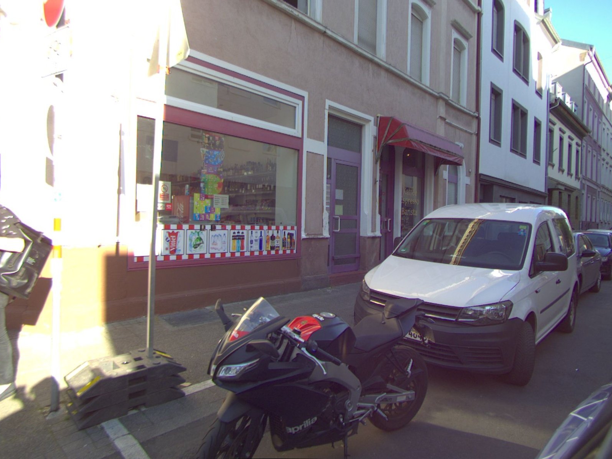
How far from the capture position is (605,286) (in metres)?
10.4

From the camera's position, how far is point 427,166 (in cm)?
1164

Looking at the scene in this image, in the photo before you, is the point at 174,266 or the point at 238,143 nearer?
the point at 174,266

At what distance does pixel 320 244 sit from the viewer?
7.81 meters

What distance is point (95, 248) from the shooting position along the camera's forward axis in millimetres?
4514

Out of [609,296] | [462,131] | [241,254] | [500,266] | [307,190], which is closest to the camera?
[500,266]

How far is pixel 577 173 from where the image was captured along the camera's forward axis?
27529 millimetres

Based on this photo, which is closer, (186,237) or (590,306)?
(186,237)

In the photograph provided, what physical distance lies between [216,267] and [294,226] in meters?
1.92

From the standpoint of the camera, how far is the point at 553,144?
75.6ft

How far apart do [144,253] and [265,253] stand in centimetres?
220

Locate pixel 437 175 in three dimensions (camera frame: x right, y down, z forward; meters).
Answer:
(3.94, -1.56, 11.77)

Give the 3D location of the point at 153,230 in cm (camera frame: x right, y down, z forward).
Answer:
(-215, 2, 522)

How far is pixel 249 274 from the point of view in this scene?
6422 mm

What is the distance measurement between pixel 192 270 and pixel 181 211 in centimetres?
92

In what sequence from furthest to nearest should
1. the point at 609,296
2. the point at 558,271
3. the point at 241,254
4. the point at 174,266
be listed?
the point at 609,296, the point at 241,254, the point at 174,266, the point at 558,271

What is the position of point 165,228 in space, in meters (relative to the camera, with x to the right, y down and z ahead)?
(-2.03, -0.01, 5.35)

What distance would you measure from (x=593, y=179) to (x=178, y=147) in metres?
35.9

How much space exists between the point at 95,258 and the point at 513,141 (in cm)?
1732

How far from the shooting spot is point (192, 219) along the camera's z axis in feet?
18.7

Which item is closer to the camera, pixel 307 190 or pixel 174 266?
pixel 174 266

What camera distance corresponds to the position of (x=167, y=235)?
17.7ft

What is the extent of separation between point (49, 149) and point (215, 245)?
2629mm
